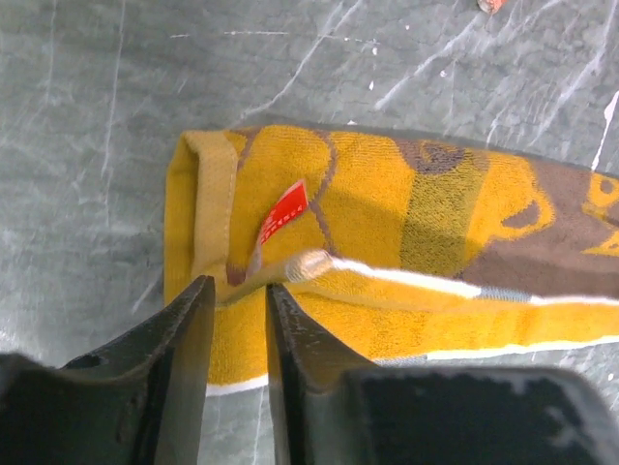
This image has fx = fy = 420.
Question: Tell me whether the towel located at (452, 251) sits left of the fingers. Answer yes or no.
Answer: no

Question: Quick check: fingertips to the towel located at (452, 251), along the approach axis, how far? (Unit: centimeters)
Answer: 6.0 cm

